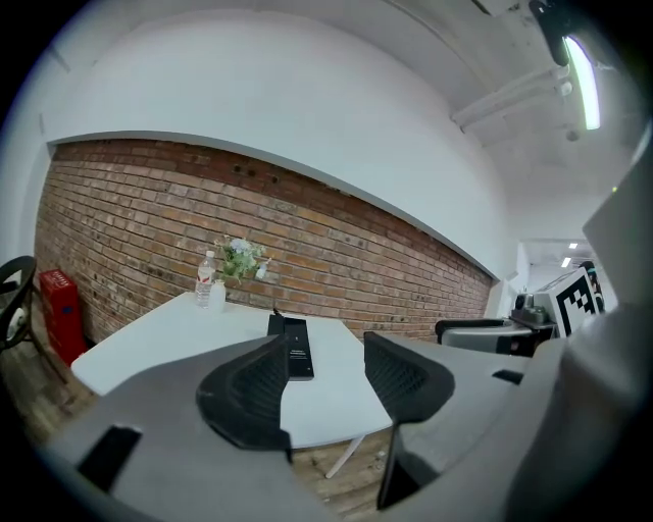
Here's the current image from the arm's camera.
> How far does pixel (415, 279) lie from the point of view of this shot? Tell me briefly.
About 1033 mm from the camera.
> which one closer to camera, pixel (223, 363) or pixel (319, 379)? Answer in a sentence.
Pixel (223, 363) is nearer.
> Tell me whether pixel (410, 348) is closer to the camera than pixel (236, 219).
yes
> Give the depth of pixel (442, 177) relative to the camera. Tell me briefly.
Close to 890 mm.
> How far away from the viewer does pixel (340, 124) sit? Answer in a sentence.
Its depth is about 629 mm.
